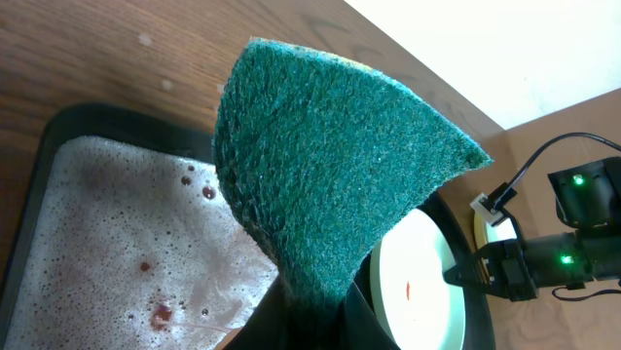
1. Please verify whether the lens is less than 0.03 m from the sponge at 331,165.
Nope.
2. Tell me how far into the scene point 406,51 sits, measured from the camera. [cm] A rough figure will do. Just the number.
63
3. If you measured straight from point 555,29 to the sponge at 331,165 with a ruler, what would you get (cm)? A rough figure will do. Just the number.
78
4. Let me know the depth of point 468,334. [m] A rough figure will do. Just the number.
0.44
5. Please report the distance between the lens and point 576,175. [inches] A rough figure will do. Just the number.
13
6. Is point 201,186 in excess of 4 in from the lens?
Yep.
